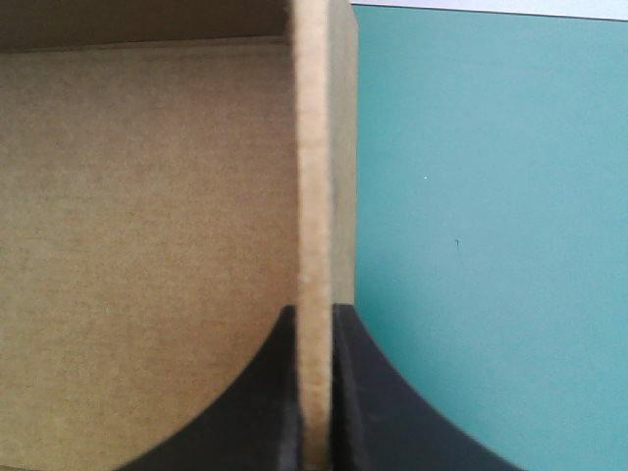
Input: Guess how far the spot at (x=232, y=311) is from the lens. Tell me briefly.
Output: Around 18.0 centimetres.
Input: Would you say the spot at (x=224, y=330) sits under 40 centimetres away from the camera? Yes or no?
Output: Yes.
Input: How far away from the viewer does the spot at (x=106, y=343) sit? Answer in a sentence.
Output: The spot at (x=106, y=343) sits about 18.2 centimetres away.
